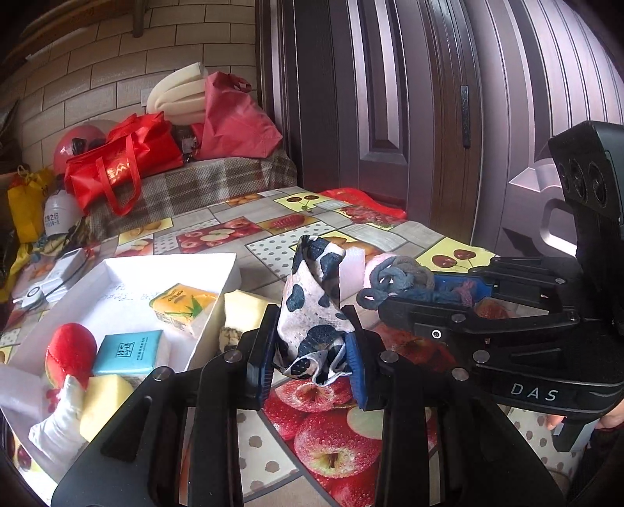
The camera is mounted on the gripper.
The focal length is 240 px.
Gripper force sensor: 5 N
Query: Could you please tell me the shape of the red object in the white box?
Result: Roughly round
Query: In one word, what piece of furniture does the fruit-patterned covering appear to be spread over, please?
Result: Table
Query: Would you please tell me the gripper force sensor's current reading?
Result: 5 N
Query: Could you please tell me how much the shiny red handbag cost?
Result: I can't tell the handbag's price from the photo.
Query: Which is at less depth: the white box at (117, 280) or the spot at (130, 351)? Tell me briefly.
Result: Going with the spot at (130, 351).
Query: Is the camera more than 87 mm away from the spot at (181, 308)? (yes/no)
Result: Yes
